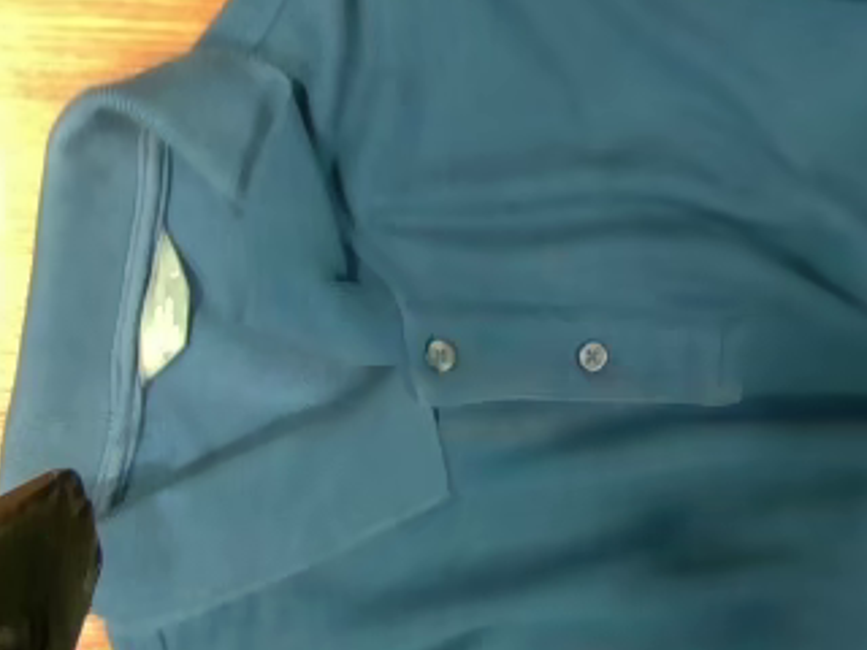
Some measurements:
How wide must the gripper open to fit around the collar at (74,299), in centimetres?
11.3 centimetres.
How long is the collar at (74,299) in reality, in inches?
7.0 inches.
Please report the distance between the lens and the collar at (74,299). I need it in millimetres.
293 millimetres.
